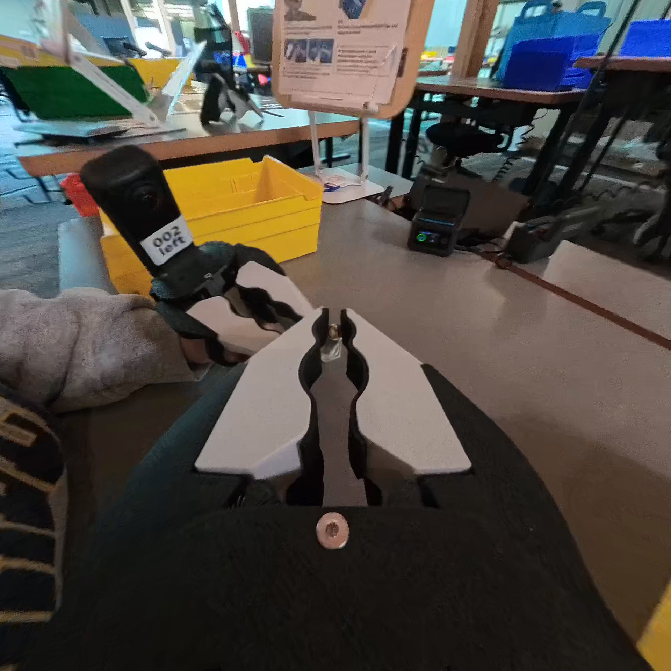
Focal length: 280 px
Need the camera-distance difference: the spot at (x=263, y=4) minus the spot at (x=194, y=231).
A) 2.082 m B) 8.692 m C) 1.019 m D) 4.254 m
D
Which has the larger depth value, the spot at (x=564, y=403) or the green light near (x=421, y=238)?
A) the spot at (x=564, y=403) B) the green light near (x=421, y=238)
B
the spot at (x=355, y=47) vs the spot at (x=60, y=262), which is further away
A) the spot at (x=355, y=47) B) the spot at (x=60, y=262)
A
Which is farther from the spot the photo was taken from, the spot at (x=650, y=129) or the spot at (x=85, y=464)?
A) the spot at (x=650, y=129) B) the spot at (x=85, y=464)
A
